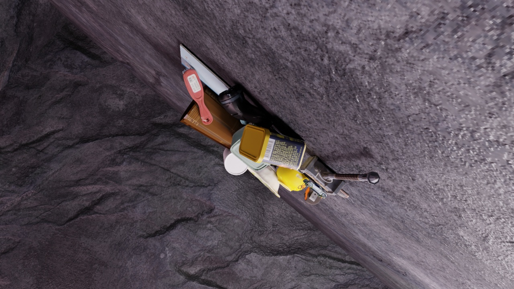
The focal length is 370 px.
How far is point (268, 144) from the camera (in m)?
0.807
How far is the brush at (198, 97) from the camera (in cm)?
99.6
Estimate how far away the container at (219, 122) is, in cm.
110.5
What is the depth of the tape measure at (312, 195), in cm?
125.1
